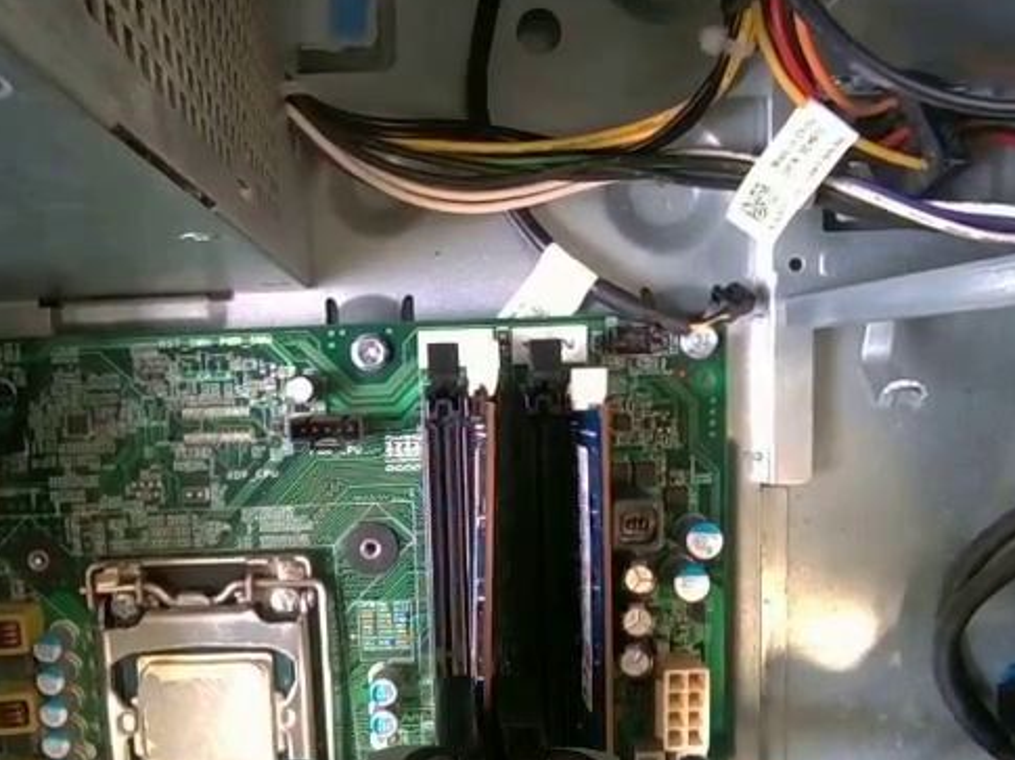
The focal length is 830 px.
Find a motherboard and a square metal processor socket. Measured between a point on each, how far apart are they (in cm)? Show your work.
Motherboard: at (76, 580), depth ≈ 18.5 cm
Square metal processor socket: at (206, 706), depth ≈ 18.4 cm
Gap in the image plane ≈ 4.0 cm
Depth gap = 18.5 - 18.4 = 0.1 cm
Total distance = sqrt(gap in the image plane^2 + depth gap^2) = sqrt(4.0^2 + 0.1^2) = 4.0 cm
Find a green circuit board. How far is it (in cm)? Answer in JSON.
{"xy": [128, 449], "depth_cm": 18.2}
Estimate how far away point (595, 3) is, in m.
0.183
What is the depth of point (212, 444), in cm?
18.2
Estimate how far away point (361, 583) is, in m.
0.185
